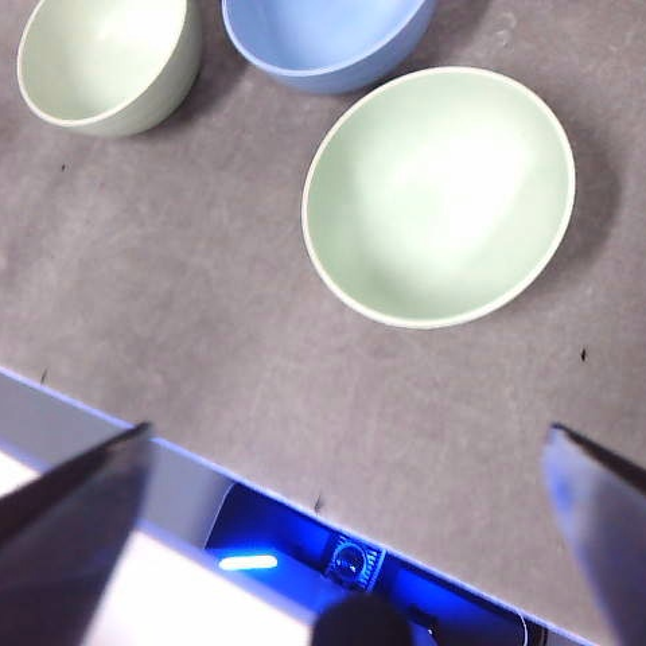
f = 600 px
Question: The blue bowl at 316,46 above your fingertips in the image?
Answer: yes

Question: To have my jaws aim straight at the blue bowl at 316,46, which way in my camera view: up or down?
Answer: up

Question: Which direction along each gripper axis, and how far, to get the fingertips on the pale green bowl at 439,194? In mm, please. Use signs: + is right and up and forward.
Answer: 52, 13, 246

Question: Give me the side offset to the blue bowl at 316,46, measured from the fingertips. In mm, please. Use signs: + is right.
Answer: -23

